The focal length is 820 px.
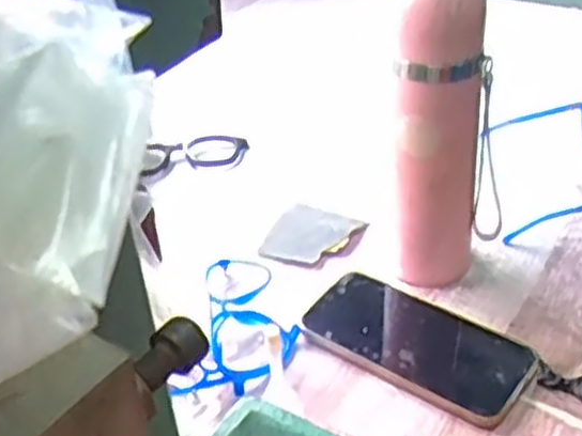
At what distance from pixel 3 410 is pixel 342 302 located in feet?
1.59

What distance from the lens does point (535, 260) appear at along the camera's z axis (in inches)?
26.03

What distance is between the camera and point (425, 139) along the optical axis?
0.57 m

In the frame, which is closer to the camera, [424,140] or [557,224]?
[424,140]

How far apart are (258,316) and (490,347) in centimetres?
16.8

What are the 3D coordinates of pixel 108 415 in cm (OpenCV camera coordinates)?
(-3.5, 3.8, 15.5)

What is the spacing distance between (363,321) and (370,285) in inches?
1.66

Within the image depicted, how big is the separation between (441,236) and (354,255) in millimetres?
90

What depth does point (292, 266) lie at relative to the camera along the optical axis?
2.166 ft

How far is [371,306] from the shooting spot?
61.1cm

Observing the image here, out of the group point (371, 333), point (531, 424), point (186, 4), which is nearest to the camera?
point (186, 4)

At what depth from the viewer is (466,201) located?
1.999 feet

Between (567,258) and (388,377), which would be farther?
(567,258)

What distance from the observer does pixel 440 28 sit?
1.714 ft

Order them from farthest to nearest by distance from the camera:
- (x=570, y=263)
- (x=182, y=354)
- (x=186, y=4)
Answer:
(x=570, y=263), (x=186, y=4), (x=182, y=354)

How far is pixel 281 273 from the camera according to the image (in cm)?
65.1

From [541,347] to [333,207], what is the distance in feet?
0.76

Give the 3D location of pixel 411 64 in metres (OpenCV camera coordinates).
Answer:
(0.080, -0.102, 0.546)

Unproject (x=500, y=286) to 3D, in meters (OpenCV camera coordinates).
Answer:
(0.163, 0.054, 0.638)

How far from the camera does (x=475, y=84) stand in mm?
544

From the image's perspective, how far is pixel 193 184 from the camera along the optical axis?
0.81 meters

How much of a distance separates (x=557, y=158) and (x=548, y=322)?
24.4 centimetres
